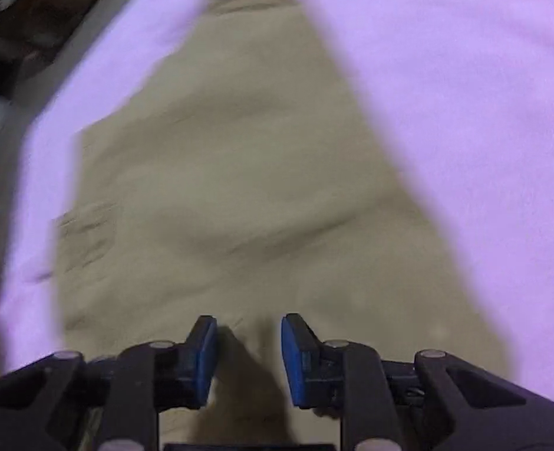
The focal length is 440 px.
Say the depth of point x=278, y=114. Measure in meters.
approximately 0.18 m
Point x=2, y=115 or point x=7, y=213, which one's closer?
point x=7, y=213
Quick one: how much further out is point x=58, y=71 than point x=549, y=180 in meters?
approximately 1.92 m
